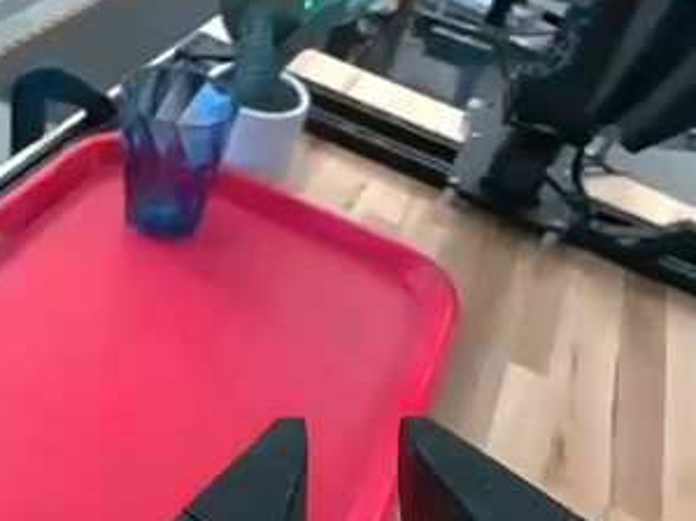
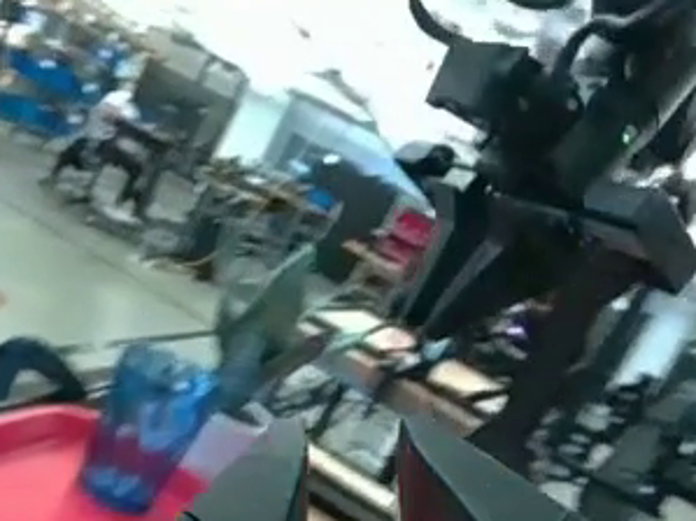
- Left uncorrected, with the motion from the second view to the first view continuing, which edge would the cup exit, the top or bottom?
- Top
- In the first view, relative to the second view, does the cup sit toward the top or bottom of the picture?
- Top
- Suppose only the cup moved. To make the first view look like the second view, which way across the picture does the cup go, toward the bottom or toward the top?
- Toward the bottom
